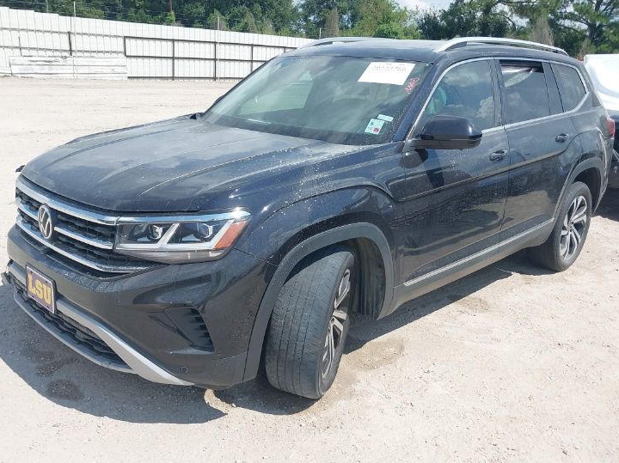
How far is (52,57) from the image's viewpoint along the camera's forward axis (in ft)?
86.6

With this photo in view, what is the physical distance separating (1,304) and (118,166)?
1.72m

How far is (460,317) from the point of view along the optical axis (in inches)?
183

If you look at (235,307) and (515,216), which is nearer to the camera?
(235,307)

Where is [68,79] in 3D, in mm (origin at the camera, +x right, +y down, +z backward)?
(-9999, -6305, -25717)

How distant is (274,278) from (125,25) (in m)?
28.7

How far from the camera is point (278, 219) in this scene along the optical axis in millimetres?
2925

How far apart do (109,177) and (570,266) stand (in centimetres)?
447

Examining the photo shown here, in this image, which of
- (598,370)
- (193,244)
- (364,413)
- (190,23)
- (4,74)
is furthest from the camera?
(190,23)

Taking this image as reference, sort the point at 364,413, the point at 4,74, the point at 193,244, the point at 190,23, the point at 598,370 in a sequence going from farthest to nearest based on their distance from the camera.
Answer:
1. the point at 190,23
2. the point at 4,74
3. the point at 598,370
4. the point at 364,413
5. the point at 193,244

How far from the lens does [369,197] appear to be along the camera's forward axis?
3.35m

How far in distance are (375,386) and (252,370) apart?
0.92 metres

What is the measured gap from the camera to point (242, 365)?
9.69 feet

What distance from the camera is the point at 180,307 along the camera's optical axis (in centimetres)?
276

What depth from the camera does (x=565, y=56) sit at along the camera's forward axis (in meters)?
5.66

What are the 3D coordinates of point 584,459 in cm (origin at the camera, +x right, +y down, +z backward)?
(137, 113, -310)

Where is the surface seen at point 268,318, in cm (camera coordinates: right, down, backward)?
(-20, 42, -301)

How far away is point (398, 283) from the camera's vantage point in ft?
12.1

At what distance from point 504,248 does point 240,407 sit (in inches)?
94.5

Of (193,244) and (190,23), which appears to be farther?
(190,23)

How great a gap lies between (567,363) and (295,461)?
208 centimetres

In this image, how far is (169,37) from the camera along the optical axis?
30119 mm

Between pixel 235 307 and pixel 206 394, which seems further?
pixel 206 394
